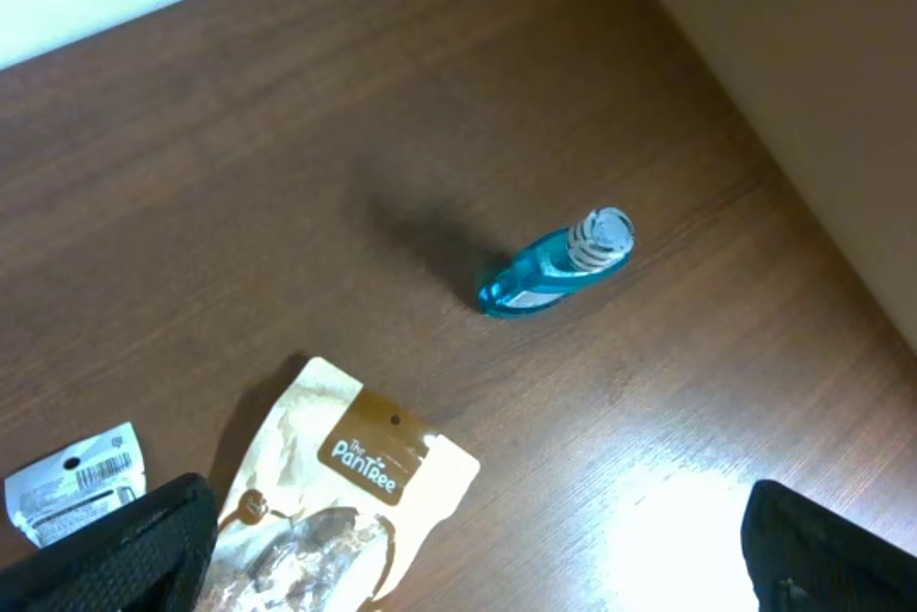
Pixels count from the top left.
Are both of these false from the camera's view: 'the barcode is left of the gripper' and 'the gripper is right of the barcode'?
A. no
B. yes
-> A
Suppose the image is cut down the middle and the two halves trade places. Would the barcode then sit in the right-hand half?
A. no
B. yes
-> B
If tape were laid horizontally from the left edge of the picture, which would it reach using less tape, the cream packet at pixel x=352, y=478 or the blue bottle at pixel x=578, y=254?
A. the cream packet
B. the blue bottle
-> A
Starting above the cream packet at pixel x=352, y=478, does the gripper need to move right in the image to reach the blue bottle at pixel x=578, y=254?
A. no
B. yes
-> B
Picture a shutter sliding down over the image from the top. Which gets covered first: the cream packet at pixel x=352, y=478 or the blue bottle at pixel x=578, y=254?
A. the blue bottle
B. the cream packet
-> A
